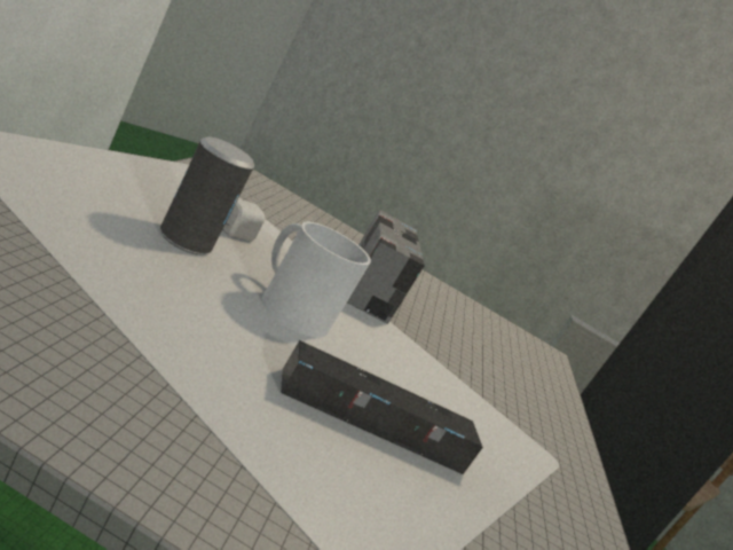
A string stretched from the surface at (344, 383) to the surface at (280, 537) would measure 7.2 inches.
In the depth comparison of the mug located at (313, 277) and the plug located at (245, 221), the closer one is the mug.
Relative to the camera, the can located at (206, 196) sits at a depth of 29.8 inches.
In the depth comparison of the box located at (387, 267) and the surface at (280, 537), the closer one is the surface at (280, 537).
